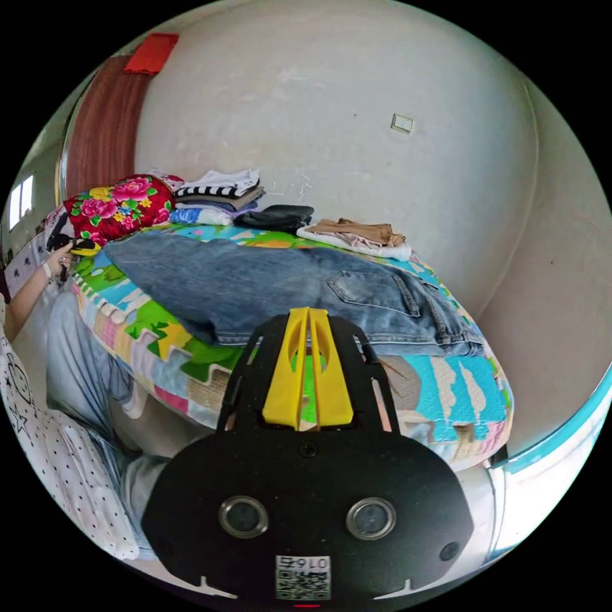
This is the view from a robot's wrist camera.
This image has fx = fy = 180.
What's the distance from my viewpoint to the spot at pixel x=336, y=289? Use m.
Roughly 0.396 m.
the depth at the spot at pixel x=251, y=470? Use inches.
Roughly 1.5 in.
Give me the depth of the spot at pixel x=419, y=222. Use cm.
Roughly 103.9 cm.
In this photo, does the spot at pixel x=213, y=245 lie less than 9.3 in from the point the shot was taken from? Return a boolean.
False
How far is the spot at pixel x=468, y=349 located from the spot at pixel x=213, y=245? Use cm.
Roughly 76.9 cm.
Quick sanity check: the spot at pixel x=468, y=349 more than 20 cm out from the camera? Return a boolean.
True
